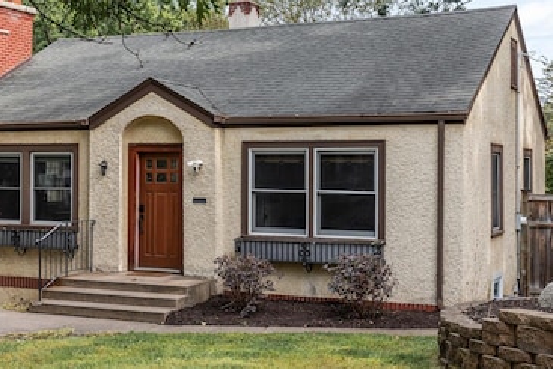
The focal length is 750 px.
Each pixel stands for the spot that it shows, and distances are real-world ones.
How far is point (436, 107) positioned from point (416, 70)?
4.99 ft

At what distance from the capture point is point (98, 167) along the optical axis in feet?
41.5

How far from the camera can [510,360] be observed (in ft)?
20.5

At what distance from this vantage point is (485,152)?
12.2 meters

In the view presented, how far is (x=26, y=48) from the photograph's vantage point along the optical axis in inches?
656

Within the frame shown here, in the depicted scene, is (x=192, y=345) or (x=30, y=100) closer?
(x=192, y=345)

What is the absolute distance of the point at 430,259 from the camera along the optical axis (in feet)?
36.5

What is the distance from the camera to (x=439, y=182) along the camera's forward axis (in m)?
11.0

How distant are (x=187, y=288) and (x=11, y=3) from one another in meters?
8.41

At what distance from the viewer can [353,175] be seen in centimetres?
1161

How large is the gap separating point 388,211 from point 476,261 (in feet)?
5.17

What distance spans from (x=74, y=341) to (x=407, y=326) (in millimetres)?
4422

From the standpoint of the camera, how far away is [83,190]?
12969mm

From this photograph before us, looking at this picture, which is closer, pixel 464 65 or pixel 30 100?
pixel 464 65

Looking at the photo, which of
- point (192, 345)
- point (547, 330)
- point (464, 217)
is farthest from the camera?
point (464, 217)

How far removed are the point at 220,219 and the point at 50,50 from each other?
742cm

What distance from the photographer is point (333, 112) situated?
37.6 feet

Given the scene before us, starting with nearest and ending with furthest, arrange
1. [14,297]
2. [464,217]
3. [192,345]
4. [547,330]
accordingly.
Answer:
[547,330]
[192,345]
[464,217]
[14,297]

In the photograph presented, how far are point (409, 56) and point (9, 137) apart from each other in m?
7.22

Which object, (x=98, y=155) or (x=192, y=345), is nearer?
(x=192, y=345)

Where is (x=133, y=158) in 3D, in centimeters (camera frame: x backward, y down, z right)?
(-1268, -44, -243)

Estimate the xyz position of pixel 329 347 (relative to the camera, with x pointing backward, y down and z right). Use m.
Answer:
(-8.35, 1.79, 0.57)

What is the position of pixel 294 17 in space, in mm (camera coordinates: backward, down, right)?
(-34369, -7617, 808)
